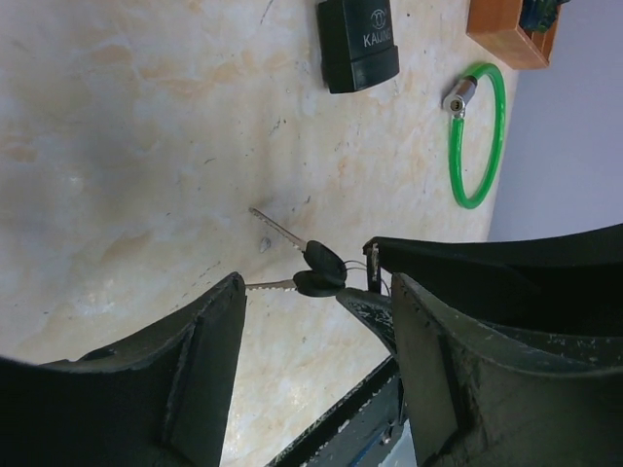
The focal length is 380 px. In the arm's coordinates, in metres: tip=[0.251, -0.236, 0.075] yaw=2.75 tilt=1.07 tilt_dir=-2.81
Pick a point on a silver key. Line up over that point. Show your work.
Silver key: at (297, 242)
Spot straight below the gripper: (214, 254)
Gap right in the picture ~ 0.053 m
Gap up in the picture ~ -0.005 m, ignoring height (the point only appears above the landing spot because of the viewpoint)
Picture right, in the arm's axes = (cos(yaw), sin(yaw)) = (cos(2.75), sin(2.75)) = (-0.924, 0.382)
Picture up, in the arm's axes = (-sin(yaw), cos(yaw)) = (-0.382, -0.924)
Move = gap right * picture right + gap up * picture up = 0.053 * (-0.924, 0.382) + (-0.005) * (-0.382, -0.924) = (-0.047, 0.025) m
Target = tip + move = (0.251, -0.236) + (-0.047, 0.025) = (0.204, -0.211) m
Distance to move = sqrt((-0.047)**2 + 0.025**2) = 0.053 m
Lined up before the move (within 0.02 m)? 0.053 >= 0.02, so no
